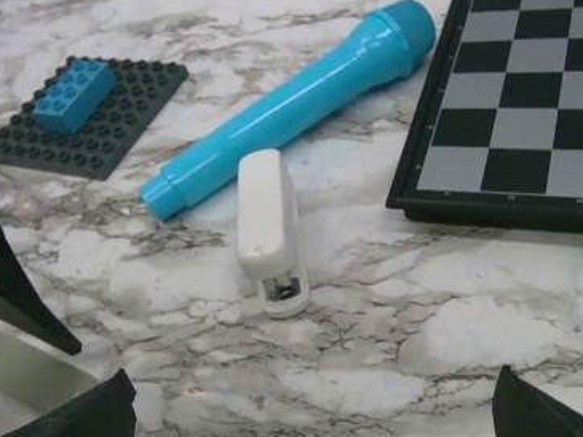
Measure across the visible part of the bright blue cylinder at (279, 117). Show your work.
True size ~ 23.0 cm
Opposite edges: (149, 204), (430, 17)
Size in the image = sqrt((430 - 149)**2 + (204 - 17)**2) = 338 px
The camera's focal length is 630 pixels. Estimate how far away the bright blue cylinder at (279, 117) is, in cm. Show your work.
Depth = focal length * true size / size in the image = 630 * 23.0 / 338 = 42.9 cm
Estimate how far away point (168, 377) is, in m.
0.349
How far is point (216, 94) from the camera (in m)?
0.495
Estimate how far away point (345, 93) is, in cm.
42.9
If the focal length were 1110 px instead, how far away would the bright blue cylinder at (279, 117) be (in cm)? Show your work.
Depth = focal length * true size / size in the image = 1110 * 23.0 / 338 = 75.5 cm
